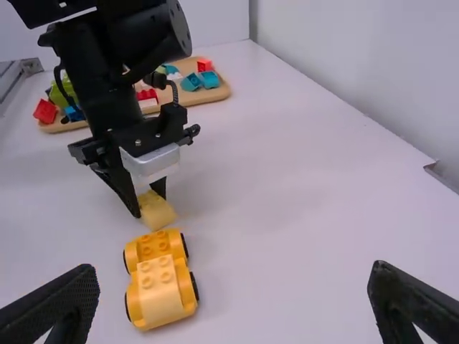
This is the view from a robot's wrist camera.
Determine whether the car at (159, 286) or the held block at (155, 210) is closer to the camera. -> the car
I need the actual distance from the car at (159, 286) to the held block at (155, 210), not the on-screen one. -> 11.3 centimetres
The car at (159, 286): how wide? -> 5.5 centimetres
